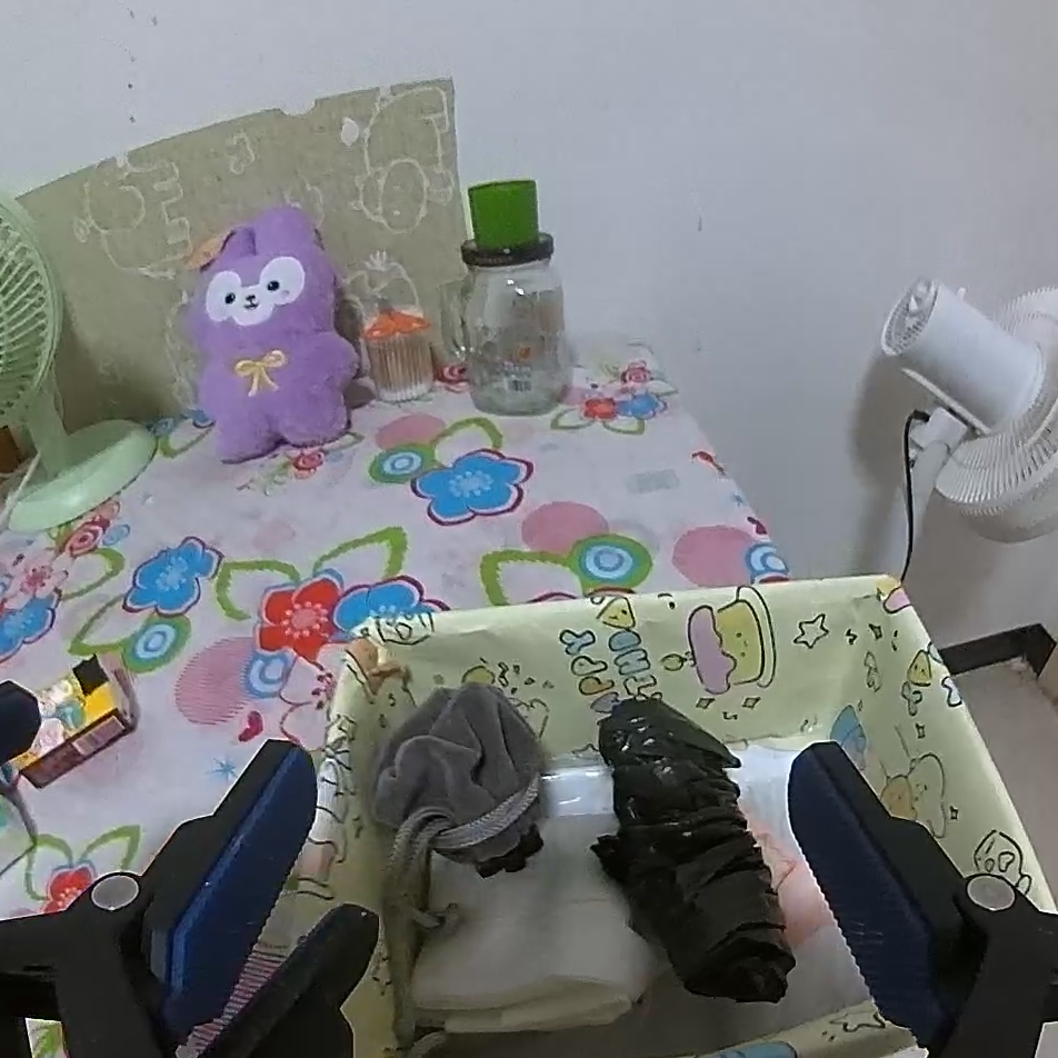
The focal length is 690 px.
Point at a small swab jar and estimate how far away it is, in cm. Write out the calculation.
Location: (398, 357)
Endpoints: (365, 357), (432, 351)
Size in the image = √((432 - 365)² + (357 - 351)²) = 67 px
Physical size ≈ 5.9 cm
Depth = focal length · physical size / size in the image = 690 · 5.9 / 67 = 60.8 cm
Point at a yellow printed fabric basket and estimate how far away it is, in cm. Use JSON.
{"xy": [779, 662], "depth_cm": 24.3}
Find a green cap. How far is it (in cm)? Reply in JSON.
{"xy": [505, 213], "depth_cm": 46.2}
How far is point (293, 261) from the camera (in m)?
0.518
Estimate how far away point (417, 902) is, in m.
0.205
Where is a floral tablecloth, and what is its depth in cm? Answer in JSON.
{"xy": [446, 496], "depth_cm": 47.1}
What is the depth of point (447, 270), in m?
0.611
